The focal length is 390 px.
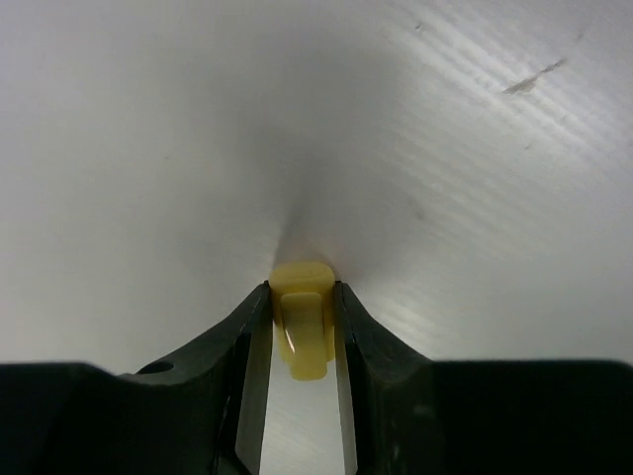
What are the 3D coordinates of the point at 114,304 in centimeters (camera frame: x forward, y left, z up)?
(17.9, 9.4, -2.9)

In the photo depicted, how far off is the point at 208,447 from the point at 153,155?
116 mm

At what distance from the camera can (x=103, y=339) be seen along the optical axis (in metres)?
0.19

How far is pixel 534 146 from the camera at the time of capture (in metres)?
0.13

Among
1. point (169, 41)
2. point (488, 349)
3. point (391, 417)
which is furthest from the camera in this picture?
point (488, 349)

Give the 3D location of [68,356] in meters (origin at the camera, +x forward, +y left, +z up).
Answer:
(0.197, 0.128, -0.059)

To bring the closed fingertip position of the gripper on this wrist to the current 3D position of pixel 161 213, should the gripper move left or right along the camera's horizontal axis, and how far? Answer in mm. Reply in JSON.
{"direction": "left", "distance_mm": 58}

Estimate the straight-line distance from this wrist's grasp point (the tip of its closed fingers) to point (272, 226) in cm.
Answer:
2.8

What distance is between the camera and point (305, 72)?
0.13 meters

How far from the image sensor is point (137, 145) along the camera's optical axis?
14.7 centimetres

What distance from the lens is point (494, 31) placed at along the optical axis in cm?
11.5

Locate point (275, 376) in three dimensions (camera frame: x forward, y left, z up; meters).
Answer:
(0.180, 0.020, -0.063)

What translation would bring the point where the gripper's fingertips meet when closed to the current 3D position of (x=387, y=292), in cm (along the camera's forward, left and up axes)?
(0.5, -3.2, -0.1)

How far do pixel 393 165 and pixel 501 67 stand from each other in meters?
0.04

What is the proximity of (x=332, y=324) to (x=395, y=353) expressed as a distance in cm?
6.2

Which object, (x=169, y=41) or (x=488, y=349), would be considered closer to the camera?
(x=169, y=41)

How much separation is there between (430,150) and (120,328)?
6.26 inches

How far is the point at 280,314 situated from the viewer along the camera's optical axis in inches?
5.47

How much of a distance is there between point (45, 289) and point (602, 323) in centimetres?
23.9

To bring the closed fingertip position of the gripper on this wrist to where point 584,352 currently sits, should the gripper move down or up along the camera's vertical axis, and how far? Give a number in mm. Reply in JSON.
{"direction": "down", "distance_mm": 25}

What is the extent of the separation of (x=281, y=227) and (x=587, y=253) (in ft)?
0.36

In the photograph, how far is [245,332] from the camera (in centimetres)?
9.5

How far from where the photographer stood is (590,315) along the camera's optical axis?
0.473 ft

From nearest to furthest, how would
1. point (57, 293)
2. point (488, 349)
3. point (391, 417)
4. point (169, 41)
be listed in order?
point (391, 417) → point (169, 41) → point (488, 349) → point (57, 293)

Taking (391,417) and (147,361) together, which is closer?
(391,417)

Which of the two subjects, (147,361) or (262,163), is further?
(147,361)

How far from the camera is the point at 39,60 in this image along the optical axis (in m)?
0.14
